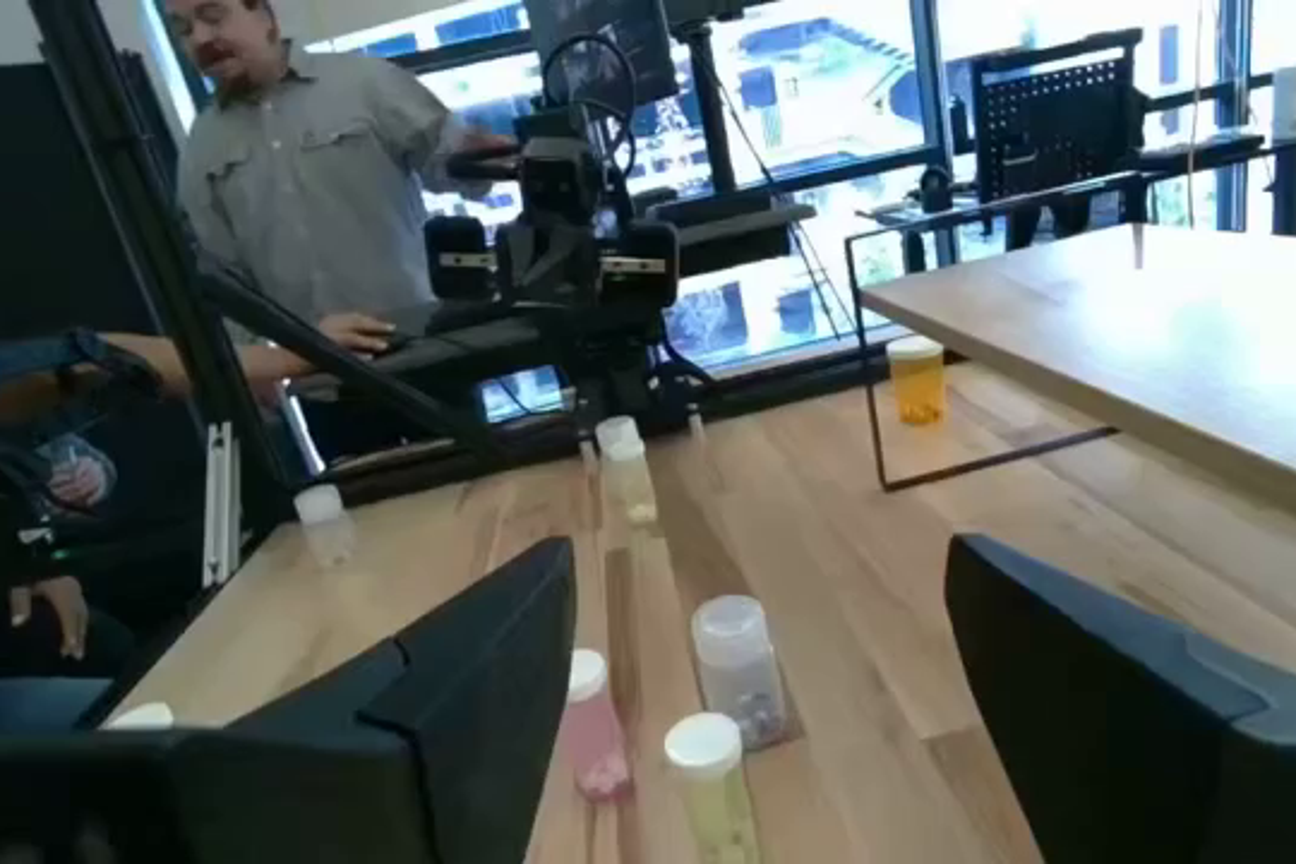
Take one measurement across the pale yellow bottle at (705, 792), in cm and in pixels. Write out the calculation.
Actual span: about 2.1 cm
Edges: (682, 796), (744, 786)
Span in the image = sqrt((744 - 682)^2 + (796 - 786)^2) = 63 px
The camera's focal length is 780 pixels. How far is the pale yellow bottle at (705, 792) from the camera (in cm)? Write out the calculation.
Distance = focal length * actual span / span in the image = 780 * 2.1 / 63 = 26.0 cm
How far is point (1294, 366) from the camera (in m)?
0.248
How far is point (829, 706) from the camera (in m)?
0.357
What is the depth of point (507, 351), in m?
1.017
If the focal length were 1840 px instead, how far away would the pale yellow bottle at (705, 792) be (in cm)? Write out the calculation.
Distance = focal length * actual span / span in the image = 1840 * 2.1 / 63 = 61.3 cm
